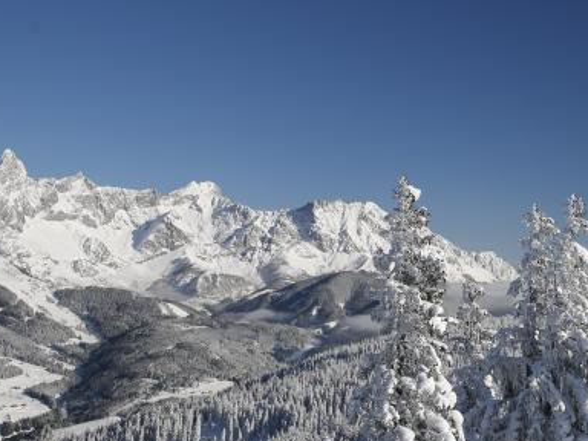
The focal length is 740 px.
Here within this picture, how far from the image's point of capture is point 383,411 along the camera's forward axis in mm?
19827

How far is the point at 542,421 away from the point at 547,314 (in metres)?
3.26

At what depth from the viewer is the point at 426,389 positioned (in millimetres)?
19786

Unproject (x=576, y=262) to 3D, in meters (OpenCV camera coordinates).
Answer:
(8.80, 1.32, 21.93)

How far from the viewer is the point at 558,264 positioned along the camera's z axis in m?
22.1

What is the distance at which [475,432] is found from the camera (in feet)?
75.2

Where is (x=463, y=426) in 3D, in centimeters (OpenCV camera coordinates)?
(551, 672, 2339)

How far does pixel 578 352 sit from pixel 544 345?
1078 mm

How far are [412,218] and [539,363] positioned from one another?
19.9 feet

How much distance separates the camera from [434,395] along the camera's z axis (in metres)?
19.9

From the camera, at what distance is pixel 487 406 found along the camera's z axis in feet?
74.6

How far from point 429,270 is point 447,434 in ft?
15.1

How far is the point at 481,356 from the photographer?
25156mm

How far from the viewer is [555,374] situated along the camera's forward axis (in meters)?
21.6

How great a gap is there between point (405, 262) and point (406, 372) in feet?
10.2

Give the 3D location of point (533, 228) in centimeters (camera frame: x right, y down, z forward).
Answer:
(757, 27, 2249)

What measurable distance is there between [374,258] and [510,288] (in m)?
4.72

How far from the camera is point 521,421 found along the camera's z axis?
2172cm
